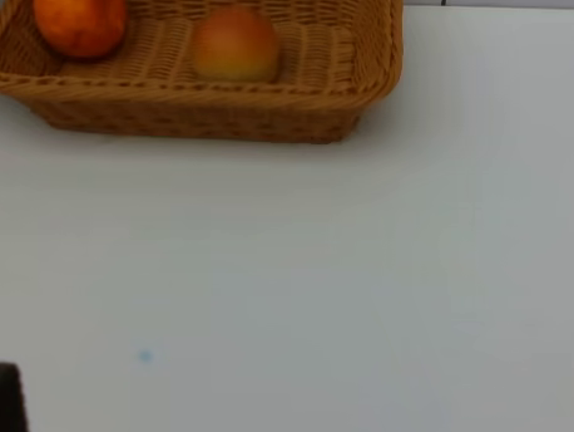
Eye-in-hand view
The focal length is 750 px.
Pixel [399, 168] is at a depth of 53 cm.
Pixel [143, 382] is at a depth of 42 cm.
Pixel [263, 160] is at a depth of 54 cm.
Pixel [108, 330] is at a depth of 44 cm.
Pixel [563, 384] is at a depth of 41 cm.
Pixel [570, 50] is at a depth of 61 cm.
